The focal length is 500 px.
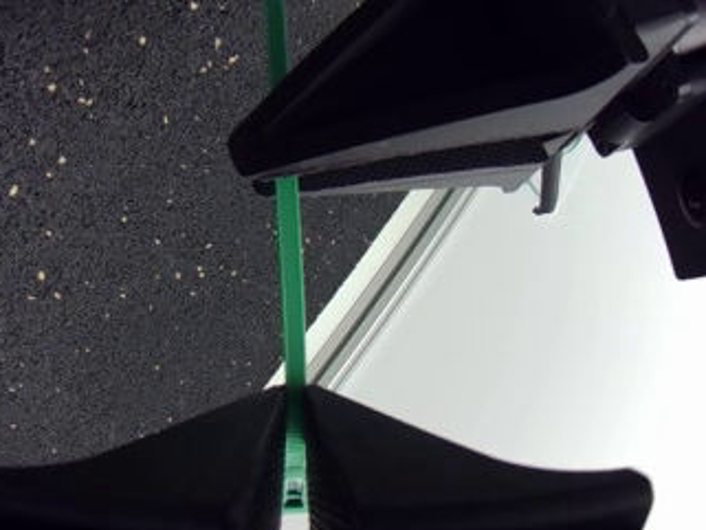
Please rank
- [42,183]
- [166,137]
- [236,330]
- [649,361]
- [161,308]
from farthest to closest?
[649,361] → [236,330] → [161,308] → [166,137] → [42,183]

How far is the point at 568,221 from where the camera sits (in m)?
0.654

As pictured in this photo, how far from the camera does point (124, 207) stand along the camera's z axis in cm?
28.8

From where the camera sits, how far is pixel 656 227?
610 mm

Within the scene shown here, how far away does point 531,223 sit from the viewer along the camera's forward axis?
2.194ft

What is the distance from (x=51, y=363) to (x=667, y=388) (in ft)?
2.104

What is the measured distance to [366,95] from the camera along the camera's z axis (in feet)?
0.315

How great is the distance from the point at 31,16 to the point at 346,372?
20.78 inches

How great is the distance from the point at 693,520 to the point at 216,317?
1.919 ft

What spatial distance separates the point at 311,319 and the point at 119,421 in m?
0.234

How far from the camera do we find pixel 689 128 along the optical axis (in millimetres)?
103

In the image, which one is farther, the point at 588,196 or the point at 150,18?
the point at 588,196

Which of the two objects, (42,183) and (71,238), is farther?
(71,238)

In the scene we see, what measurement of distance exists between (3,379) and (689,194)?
0.359 metres

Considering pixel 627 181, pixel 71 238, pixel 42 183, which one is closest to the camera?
pixel 42 183

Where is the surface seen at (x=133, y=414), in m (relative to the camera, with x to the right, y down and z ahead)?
(-0.181, 0.126, 0.375)

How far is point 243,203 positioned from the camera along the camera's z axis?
14.68 inches

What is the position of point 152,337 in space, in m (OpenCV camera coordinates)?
(-0.152, 0.056, 0.358)

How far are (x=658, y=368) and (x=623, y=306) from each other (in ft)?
0.308

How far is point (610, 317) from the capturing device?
57.9 centimetres

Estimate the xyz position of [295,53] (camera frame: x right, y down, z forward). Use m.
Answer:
(-0.040, -0.156, 0.345)

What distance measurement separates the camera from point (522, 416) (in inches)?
22.00

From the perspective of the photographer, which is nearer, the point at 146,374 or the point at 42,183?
the point at 42,183
